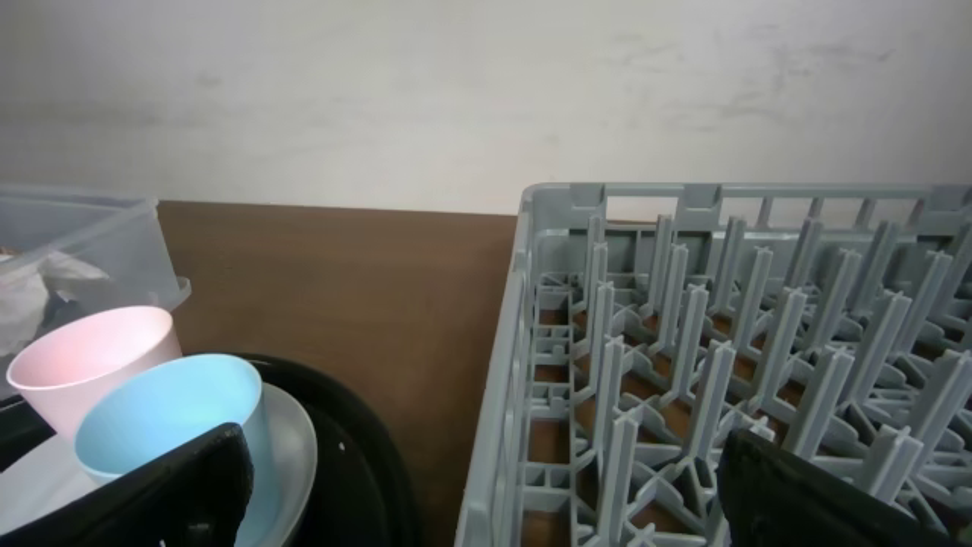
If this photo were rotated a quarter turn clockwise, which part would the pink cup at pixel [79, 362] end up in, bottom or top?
top
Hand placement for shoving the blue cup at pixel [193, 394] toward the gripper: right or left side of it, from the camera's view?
left
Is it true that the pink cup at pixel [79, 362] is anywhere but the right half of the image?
yes
